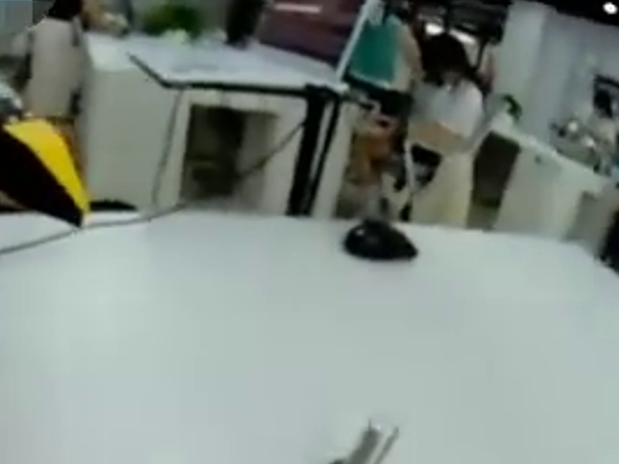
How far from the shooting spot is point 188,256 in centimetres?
48.8

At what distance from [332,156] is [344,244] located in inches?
67.63

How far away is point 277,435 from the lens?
0.304 m

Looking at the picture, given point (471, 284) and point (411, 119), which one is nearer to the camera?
point (471, 284)

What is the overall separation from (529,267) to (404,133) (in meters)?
1.531

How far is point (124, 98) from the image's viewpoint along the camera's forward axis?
1.870m

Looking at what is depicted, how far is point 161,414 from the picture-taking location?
0.289m

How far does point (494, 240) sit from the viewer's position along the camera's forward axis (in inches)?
33.45

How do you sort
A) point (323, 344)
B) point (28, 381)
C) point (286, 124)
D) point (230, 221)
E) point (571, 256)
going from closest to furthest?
point (28, 381), point (323, 344), point (230, 221), point (571, 256), point (286, 124)

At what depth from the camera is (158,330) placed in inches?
14.48

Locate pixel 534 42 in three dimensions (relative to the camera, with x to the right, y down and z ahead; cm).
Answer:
(200.5, -162.4, 368.0)

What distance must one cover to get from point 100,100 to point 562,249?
1.734m

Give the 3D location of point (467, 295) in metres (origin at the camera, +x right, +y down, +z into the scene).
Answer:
(0.201, 0.072, 0.597)

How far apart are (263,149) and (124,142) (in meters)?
0.625

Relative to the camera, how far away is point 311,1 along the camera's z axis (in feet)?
2.539

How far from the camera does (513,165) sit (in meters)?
3.113

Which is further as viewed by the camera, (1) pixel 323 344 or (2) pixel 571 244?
(2) pixel 571 244

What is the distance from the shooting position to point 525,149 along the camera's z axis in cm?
297.0

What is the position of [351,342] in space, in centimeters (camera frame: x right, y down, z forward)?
(3.9, 9.5, 42.8)

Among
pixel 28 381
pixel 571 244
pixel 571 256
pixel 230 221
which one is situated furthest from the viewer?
pixel 571 244

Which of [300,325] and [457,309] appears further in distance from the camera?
[457,309]

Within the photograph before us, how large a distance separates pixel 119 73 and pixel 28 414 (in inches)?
72.54

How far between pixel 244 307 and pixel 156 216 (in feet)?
0.627
